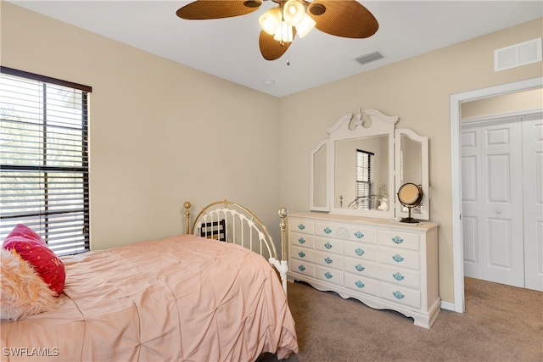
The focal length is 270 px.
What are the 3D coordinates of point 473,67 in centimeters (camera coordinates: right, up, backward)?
(185, 104, -244)

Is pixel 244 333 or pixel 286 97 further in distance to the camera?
pixel 286 97

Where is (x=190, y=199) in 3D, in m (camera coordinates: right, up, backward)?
(-0.89, -0.21, -2.94)

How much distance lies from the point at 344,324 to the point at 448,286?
112cm

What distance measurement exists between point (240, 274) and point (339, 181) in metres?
2.04

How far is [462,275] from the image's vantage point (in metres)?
2.52

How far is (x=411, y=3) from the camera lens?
1946 mm

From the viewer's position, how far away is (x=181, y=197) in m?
2.87

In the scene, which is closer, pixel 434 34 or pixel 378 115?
pixel 434 34

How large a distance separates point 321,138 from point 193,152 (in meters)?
1.65

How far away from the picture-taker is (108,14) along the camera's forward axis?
2068mm

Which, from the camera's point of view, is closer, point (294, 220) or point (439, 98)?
point (439, 98)

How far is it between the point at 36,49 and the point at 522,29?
12.7ft

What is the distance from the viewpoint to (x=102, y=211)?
2.31m

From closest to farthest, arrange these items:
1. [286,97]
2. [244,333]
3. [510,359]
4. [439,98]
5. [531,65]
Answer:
[244,333] < [510,359] < [531,65] < [439,98] < [286,97]

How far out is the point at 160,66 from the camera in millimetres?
2713

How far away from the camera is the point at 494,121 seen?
3.24 m

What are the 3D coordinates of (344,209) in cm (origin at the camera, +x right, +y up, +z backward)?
(88, -35, -325)

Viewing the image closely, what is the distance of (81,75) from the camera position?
7.32ft

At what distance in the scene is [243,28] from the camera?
2221 mm

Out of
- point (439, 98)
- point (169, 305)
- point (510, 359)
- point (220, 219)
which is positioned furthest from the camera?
point (220, 219)

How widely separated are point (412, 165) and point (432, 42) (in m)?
1.17

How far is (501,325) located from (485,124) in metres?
2.31
